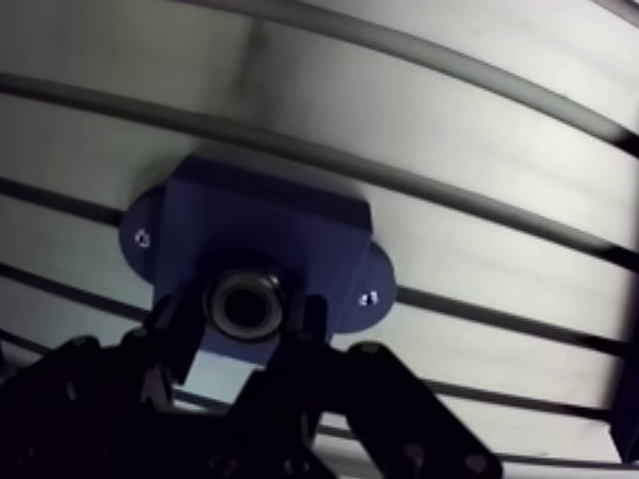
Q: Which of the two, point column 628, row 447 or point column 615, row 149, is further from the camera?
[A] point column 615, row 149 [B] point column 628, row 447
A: B
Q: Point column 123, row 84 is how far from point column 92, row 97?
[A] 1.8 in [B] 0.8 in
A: B
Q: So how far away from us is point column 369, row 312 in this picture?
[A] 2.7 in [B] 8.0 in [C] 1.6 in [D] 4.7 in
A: B
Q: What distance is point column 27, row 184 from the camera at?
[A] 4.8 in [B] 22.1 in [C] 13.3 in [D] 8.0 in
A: D
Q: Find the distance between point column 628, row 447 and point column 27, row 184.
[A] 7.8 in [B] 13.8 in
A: B
